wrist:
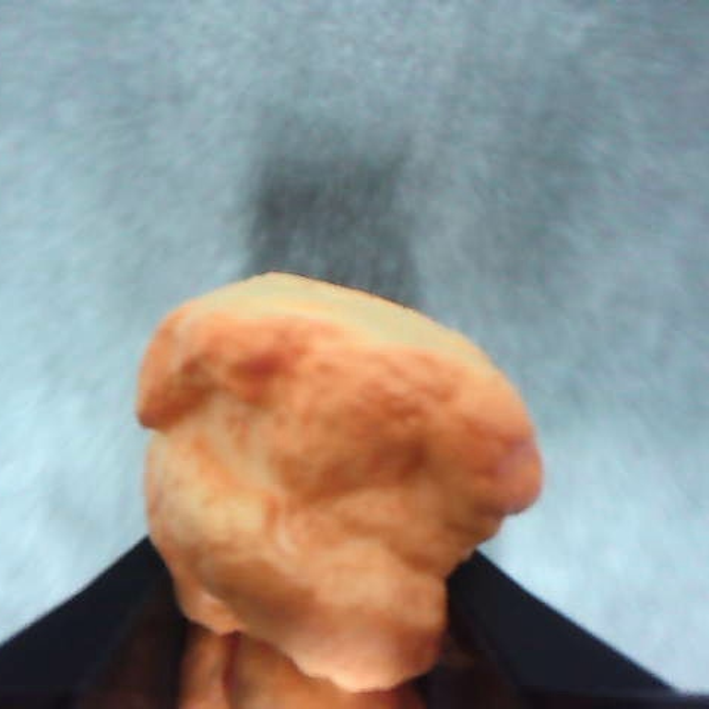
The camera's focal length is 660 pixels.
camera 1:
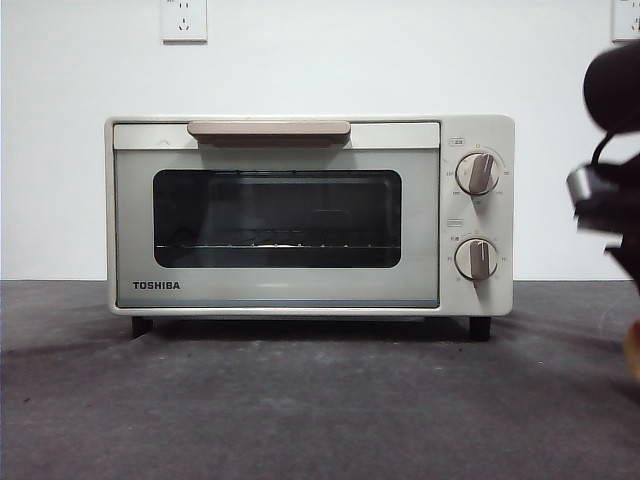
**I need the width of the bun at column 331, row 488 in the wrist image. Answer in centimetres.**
4.6 cm

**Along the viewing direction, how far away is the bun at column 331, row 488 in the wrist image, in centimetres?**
7.7 cm

